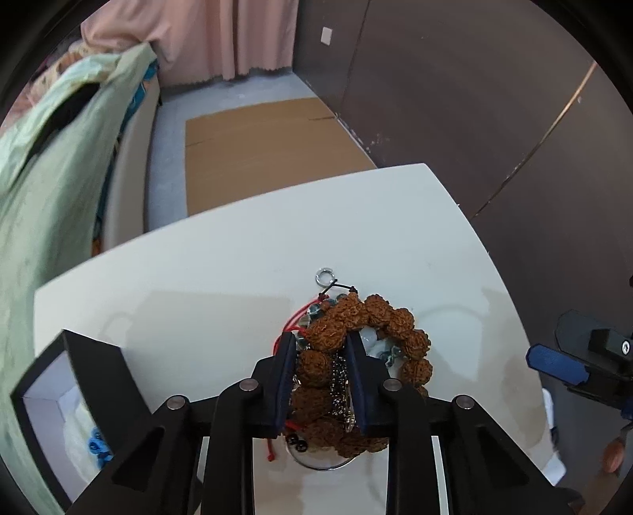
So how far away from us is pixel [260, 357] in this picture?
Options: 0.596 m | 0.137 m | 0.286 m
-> 0.137 m
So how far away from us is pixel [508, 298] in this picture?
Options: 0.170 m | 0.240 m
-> 0.170 m
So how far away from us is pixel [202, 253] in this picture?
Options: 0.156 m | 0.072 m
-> 0.156 m
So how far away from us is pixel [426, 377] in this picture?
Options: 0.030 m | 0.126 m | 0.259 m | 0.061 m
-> 0.126 m
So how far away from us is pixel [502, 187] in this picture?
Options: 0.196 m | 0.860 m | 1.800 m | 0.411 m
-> 0.411 m
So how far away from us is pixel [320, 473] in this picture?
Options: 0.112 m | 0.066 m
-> 0.112 m
